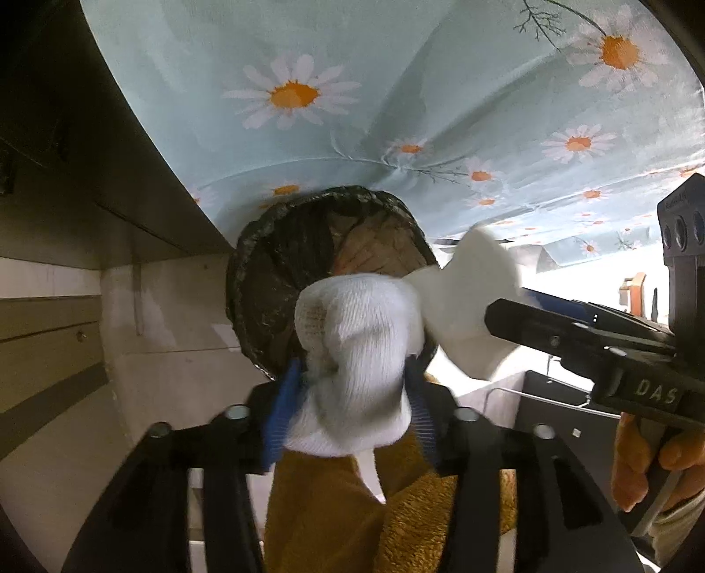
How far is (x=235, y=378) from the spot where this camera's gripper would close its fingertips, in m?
0.722

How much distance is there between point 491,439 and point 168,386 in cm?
88.1

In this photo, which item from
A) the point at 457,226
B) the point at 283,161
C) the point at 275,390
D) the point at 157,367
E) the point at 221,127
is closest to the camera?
the point at 275,390

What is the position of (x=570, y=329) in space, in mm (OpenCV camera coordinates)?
(96, 16, 92)

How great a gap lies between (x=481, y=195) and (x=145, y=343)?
886 millimetres

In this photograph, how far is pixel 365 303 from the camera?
118 mm

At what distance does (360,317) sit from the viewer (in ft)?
0.379

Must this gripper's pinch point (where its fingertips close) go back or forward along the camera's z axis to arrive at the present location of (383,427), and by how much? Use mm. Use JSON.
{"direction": "back", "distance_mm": 20}

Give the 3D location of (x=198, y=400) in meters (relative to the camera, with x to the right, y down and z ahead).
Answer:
(-0.473, 0.325, 0.687)

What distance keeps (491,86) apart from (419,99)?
3.9cm

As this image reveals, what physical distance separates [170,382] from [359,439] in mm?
809

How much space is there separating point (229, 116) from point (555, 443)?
0.622 ft

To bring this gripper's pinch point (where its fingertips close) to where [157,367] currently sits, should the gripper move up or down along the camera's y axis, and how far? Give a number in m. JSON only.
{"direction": "down", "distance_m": 0.186}

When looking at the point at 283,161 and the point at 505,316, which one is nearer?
the point at 505,316

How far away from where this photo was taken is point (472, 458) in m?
0.056

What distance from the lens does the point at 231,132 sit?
12.1cm

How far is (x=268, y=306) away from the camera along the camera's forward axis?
12.08 inches

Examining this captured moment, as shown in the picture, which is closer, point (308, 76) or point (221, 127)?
point (308, 76)

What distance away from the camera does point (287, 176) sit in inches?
8.29

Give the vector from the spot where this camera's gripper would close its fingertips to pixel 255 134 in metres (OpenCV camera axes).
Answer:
(-0.057, -0.128, 0.002)

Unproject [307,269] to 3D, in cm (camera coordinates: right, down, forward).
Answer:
(-5.8, -3.1, 34.2)

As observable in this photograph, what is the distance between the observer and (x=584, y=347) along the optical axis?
85 millimetres

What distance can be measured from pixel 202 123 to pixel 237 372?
74.9 centimetres

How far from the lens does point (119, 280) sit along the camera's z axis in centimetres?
59.2

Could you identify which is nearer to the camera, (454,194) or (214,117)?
(214,117)

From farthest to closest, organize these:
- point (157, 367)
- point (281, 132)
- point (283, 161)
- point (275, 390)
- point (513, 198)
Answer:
point (157, 367) → point (513, 198) → point (283, 161) → point (281, 132) → point (275, 390)

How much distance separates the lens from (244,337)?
10.13 inches
